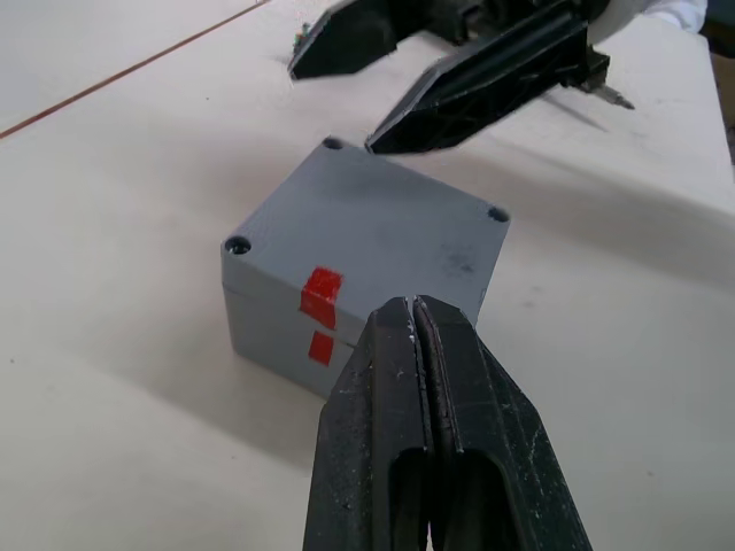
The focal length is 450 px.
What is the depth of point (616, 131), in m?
0.345
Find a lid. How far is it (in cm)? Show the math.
Location: (379, 224)
Edge pixels: (261, 206), (481, 299)
Apparent size = √((481 − 261)² + (299 − 206)²) = 239 px
Physical size ≈ 7.4 cm
Depth = focal length × physical size ÷ apparent size = 450 × 7.4 ÷ 239 = 13.9 cm
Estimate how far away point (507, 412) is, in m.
0.064
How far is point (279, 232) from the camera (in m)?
0.137
